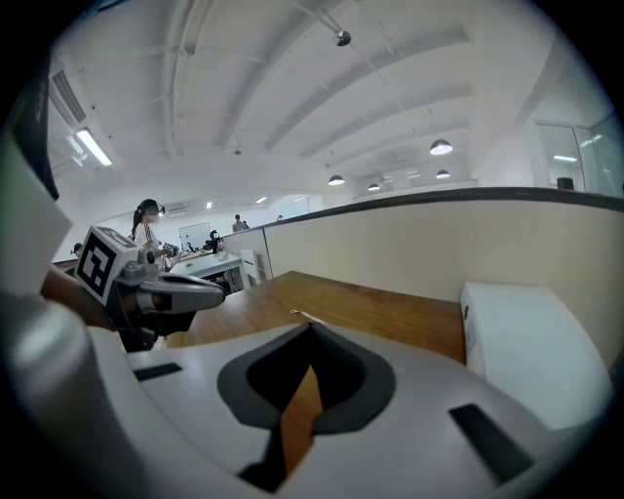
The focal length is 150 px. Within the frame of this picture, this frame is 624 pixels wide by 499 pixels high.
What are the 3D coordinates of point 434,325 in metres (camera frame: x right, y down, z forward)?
(0.257, 0.165, 0.243)

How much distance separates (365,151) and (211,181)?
14.864 feet

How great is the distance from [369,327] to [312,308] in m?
0.172

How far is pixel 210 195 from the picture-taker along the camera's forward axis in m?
3.301

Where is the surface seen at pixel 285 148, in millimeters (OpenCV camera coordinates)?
(-865, -2904, 3740)

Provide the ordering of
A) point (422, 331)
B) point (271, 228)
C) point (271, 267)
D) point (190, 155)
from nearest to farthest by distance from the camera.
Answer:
1. point (422, 331)
2. point (271, 228)
3. point (271, 267)
4. point (190, 155)

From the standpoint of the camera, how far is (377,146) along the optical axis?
3709 millimetres

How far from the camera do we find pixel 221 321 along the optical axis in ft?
1.242

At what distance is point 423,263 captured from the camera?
1.103 ft

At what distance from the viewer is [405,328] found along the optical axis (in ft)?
0.857

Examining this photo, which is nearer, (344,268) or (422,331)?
(422,331)

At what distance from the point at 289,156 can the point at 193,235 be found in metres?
3.851

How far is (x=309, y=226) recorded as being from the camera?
61.9cm

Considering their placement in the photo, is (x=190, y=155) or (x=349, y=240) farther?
(x=190, y=155)

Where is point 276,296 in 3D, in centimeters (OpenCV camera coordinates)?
(-14.1, 17.6, 51.2)

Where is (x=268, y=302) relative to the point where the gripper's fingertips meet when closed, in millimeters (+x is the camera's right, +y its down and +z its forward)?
(-151, 132, 365)

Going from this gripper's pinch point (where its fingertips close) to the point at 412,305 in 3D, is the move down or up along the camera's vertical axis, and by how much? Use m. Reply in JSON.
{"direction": "down", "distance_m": 0.096}

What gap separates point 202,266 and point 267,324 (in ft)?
4.096

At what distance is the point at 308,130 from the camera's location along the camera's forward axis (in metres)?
3.205

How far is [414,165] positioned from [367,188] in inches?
79.03

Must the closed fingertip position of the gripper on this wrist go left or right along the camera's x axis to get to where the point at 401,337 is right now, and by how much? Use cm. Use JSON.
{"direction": "right", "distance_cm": 17.9}

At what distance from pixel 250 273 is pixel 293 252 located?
628 millimetres

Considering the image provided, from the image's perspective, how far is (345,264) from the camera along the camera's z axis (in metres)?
0.527

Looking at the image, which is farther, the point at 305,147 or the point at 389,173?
the point at 389,173

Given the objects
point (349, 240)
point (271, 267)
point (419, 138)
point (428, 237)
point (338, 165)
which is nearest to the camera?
point (428, 237)

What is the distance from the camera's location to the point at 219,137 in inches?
95.86

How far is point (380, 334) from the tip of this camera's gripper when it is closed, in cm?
24.8
